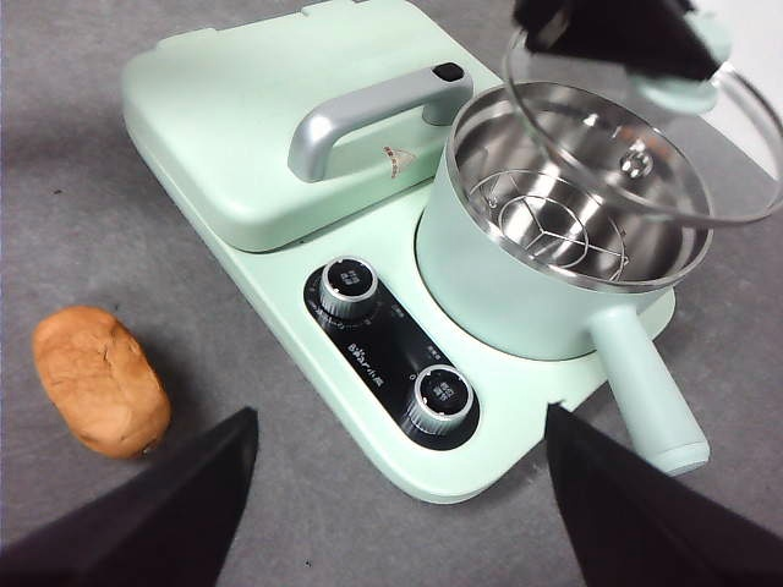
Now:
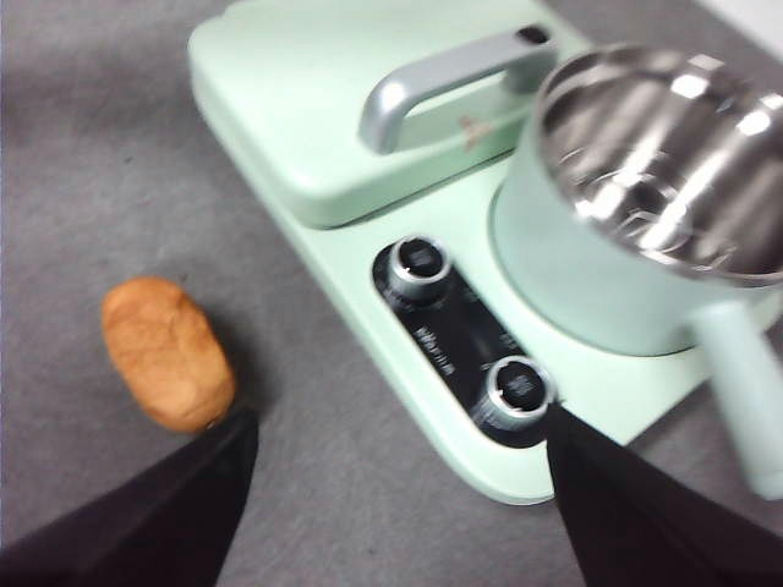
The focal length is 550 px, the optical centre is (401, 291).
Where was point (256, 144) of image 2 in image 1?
[187, 175]
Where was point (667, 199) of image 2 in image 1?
[570, 219]
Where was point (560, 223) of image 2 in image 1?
[476, 244]
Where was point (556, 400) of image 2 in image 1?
[476, 404]
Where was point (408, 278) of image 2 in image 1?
[338, 297]
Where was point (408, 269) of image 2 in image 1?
[338, 289]
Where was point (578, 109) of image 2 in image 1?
[487, 140]
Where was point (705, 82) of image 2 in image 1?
[597, 112]
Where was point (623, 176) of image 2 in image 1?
[532, 198]
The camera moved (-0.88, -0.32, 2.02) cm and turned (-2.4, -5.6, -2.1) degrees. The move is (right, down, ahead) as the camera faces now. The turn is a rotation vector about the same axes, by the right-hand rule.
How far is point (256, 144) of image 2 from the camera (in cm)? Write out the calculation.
In image 1: (187, 175)
Lens distortion: small
Without the rotation = (187, 175) rotated by (2.4, 5.6, 2.1) degrees = (250, 148)
Disparity in x = 250 - 256 = -6 px, too small to triangulate
Estimated depth ~ 31.5 cm
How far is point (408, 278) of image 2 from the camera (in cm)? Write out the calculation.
In image 1: (338, 297)
Lens distortion: small
Without the rotation = (338, 297) rotated by (2.4, 5.6, 2.1) degrees = (392, 273)
Disparity in x = 392 - 408 = -16 px
Pixels from centre = 392 - 401 = -9 px
Depth = (focal length * move right - pixels from centre * move ahead) / disparity = (550 * (-0.88) - (-9) * 2.02) / (-16) = (-484 - (-18.18)) / (-16) = -465.82 / (-16) = 29.1 cm
